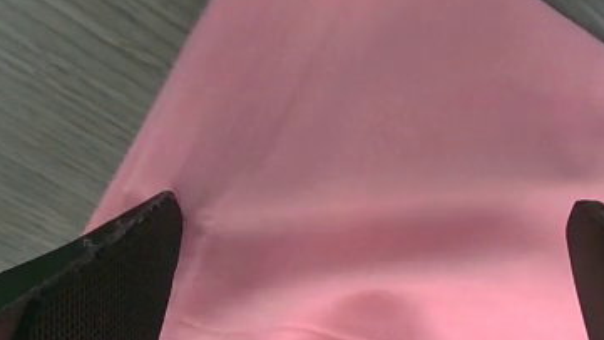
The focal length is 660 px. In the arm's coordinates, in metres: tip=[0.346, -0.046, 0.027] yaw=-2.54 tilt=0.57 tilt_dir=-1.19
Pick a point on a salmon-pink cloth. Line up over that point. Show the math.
Salmon-pink cloth: pixel (380, 128)
Going straight down, the gripper lands at: (372, 187)
Error right in the image ≈ 0.002 m
Error up in the image ≈ 0.016 m
Image right, in the arm's axes = (cos(yaw), sin(yaw)) = (cos(-2.54), sin(-2.54)) = (-0.824, -0.566)
Image up, in the arm's axes = (-sin(yaw), cos(yaw)) = (0.566, -0.824)
Move = error right × image right + error up × image up = 0.002 × (-0.824, -0.566) + 0.016 × (0.566, -0.824) = (0.007, -0.014) m
Target = tip + move = (0.346, -0.046) + (0.007, -0.014) = (0.353, -0.060) m
Distance to move = √(0.007² + (-0.014)²) = 0.016 m
Already lined up (within 0.02 m)? 0.016 < 0.02, so yes
